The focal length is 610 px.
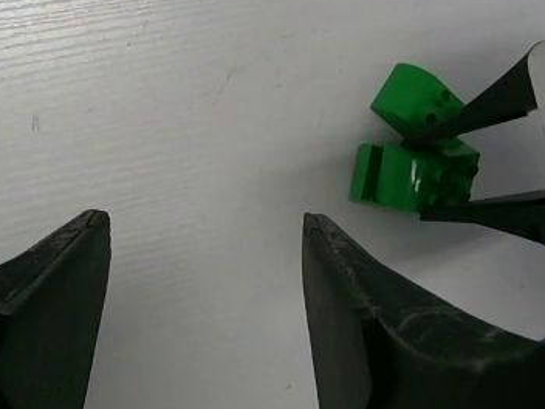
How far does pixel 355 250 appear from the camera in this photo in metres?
0.12

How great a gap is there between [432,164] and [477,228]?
84mm

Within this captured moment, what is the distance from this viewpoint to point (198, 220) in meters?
0.31

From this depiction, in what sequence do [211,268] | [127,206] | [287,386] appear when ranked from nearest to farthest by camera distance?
[127,206]
[211,268]
[287,386]

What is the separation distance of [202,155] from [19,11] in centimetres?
10.9

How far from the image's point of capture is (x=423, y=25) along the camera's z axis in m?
0.35

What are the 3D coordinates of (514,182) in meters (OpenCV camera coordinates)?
(0.151, -0.015, 0.393)

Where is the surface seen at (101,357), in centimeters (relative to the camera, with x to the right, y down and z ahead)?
(-8.2, 7.3, 29.2)

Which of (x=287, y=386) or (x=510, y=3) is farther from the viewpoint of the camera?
(x=510, y=3)

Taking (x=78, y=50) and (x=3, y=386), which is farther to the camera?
(x=78, y=50)

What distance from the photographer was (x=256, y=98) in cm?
31.2

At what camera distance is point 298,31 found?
31.9 cm

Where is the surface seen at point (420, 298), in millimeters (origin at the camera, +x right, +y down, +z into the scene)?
(22, 14, 95)

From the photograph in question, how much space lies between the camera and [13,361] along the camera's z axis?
0.08 meters

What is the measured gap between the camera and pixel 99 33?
10.82 inches

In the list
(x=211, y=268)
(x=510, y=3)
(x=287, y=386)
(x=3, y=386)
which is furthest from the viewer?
(x=510, y=3)

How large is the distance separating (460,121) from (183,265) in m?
0.15

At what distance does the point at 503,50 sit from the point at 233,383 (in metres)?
0.26

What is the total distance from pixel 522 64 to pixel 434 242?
0.15 m

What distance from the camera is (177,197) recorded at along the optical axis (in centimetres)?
29.9

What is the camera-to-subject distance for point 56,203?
27.5 cm

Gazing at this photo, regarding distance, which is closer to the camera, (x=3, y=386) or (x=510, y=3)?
(x=3, y=386)

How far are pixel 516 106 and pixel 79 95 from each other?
0.19 metres
